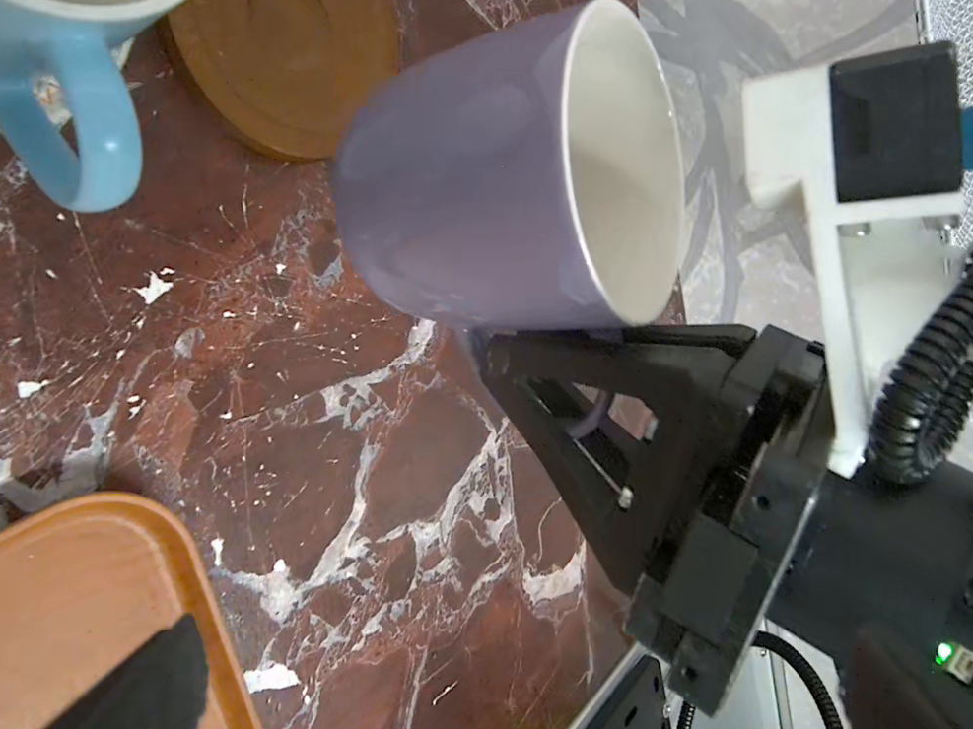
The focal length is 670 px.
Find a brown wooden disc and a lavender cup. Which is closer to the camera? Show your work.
Brown wooden disc: pixel (285, 35), depth ≈ 28.8 cm
Lavender cup: pixel (509, 163), depth ≈ 16.6 cm
Depths: 16.6 < 28.8
Answer: lavender cup
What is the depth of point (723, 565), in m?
0.146
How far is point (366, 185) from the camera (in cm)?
20.0
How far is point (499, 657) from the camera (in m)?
0.377
